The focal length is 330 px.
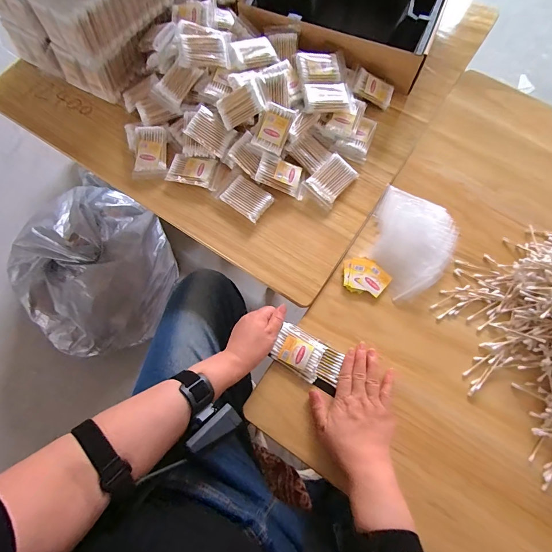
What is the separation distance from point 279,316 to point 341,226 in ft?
0.623

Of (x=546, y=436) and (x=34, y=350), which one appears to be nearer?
(x=546, y=436)

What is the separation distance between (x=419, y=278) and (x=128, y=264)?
72.7cm

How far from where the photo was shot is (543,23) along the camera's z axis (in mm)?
1417

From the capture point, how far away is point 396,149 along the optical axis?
0.596 metres

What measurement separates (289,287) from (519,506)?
44.3 centimetres

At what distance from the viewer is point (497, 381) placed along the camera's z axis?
489 mm

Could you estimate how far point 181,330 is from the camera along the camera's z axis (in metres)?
0.534

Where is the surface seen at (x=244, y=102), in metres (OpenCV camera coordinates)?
(-0.053, -0.290, 0.544)

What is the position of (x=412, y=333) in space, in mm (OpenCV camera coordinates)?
(215, 91, 511)

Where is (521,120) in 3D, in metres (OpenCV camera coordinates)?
(0.464, -0.295, 0.616)

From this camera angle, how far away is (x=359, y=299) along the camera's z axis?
20.47 inches

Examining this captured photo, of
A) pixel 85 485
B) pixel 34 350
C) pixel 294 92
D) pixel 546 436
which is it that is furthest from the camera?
pixel 34 350

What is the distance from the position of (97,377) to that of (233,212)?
0.863m

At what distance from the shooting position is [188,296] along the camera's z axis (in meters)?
0.592

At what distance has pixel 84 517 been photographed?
0.284 metres

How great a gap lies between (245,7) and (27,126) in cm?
46.8

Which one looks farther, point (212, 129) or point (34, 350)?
point (34, 350)

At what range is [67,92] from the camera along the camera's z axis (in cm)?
65.7

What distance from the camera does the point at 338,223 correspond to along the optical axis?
0.558 m

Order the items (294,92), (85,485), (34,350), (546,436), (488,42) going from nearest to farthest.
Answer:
(85,485)
(546,436)
(294,92)
(34,350)
(488,42)

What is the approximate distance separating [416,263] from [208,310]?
35.9 centimetres
